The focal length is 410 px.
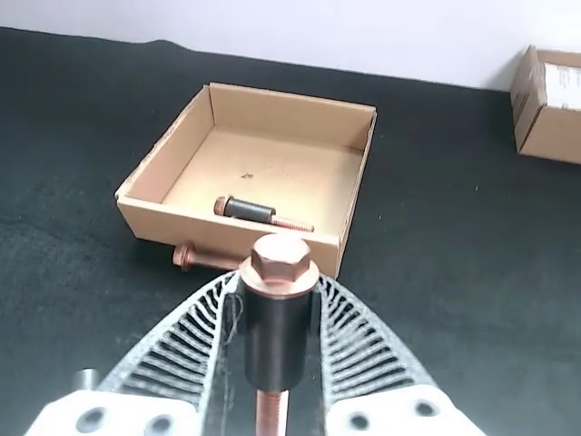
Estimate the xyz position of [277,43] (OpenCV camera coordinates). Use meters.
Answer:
(-0.009, -0.191, 0.470)

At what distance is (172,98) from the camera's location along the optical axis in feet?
1.433

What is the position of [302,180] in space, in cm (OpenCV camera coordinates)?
(1.4, -2.6, 34.6)

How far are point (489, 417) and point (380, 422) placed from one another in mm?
191

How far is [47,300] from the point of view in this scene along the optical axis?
27.4 centimetres

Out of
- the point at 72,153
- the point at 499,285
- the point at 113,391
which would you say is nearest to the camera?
the point at 113,391

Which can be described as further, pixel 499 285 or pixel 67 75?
pixel 67 75

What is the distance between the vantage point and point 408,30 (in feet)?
1.398

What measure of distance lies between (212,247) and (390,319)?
0.127 metres

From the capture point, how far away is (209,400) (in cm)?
8.2

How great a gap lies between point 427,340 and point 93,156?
31.3 centimetres

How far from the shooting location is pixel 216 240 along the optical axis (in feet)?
0.906

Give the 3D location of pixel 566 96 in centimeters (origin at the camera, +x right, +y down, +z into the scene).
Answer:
(23.6, -9.7, 34.8)

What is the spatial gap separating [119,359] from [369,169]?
9.60 inches

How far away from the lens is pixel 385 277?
0.939 ft

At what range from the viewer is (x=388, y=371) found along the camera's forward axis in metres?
0.089

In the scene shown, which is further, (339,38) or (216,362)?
(339,38)

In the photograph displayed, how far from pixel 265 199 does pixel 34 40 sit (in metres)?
0.424

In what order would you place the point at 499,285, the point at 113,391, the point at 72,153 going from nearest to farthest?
the point at 113,391, the point at 499,285, the point at 72,153

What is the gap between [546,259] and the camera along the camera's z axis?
29.5cm

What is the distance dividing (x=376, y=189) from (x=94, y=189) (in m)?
0.235

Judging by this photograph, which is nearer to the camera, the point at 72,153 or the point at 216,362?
the point at 216,362

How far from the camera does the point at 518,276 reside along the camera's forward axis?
28.5 cm
